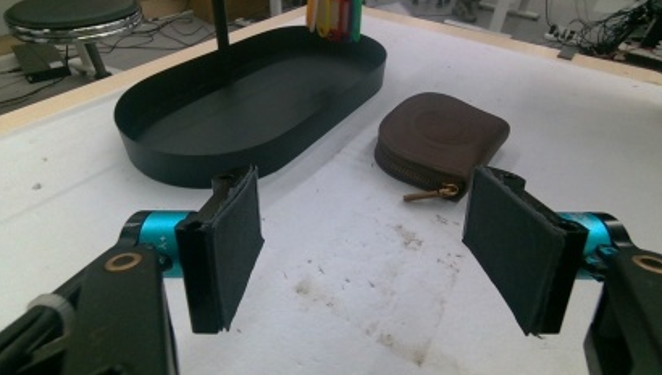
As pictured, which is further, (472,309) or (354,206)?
(354,206)

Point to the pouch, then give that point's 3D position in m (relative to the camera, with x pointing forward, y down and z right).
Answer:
(441,141), at (0.262, -0.035, 0.083)

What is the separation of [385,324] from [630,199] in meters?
0.226

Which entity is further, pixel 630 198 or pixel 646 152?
pixel 646 152

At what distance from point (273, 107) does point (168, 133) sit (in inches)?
3.86

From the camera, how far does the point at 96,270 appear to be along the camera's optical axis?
2.54 inches

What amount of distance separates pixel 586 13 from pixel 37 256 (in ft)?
11.225

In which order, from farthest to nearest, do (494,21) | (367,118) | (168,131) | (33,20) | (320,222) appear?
(494,21) → (33,20) → (367,118) → (168,131) → (320,222)

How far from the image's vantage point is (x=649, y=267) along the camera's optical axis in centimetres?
6.4

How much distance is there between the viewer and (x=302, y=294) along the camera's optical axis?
188 mm

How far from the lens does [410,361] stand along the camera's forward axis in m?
0.164

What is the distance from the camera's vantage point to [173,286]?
19.0 centimetres

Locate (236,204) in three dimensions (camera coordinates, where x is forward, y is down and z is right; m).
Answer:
(0.088, 0.004, -0.024)

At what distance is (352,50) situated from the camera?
42.5 centimetres

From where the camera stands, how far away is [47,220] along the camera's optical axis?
21.9 centimetres

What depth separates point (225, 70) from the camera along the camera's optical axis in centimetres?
36.4

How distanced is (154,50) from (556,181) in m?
2.008

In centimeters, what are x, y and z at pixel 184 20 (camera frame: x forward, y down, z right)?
(219.9, -106.3, -92.9)
